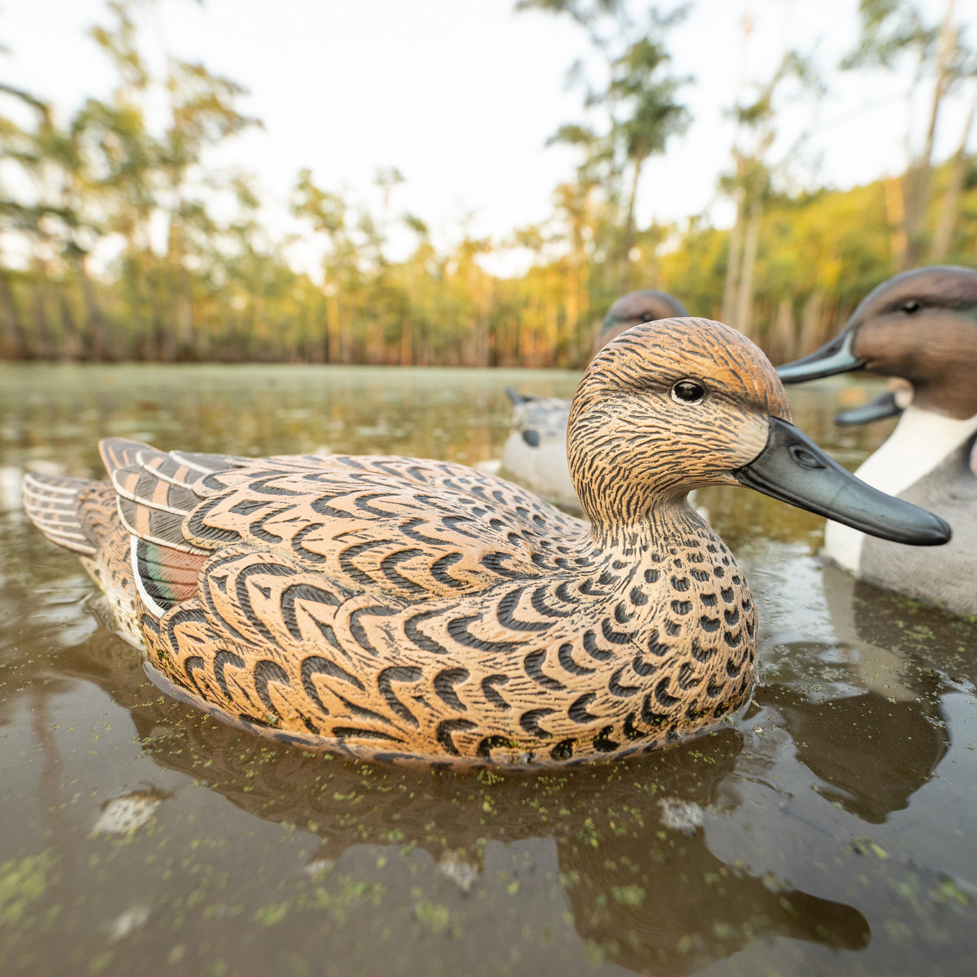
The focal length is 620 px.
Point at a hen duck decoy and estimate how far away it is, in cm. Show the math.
Position in the image: (468, 571)
Edge pixels: (119, 613), (933, 517)
Apparent size = sqrt((933 - 119)^2 + (613 - 517)^2) = 820 px
Real size ≈ 34.0 cm
Depth = focal length * real size / apparent size = 620 * 34.0 / 820 = 25.7 cm
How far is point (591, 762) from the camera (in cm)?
25.9
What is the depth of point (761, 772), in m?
0.260
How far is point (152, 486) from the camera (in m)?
0.307
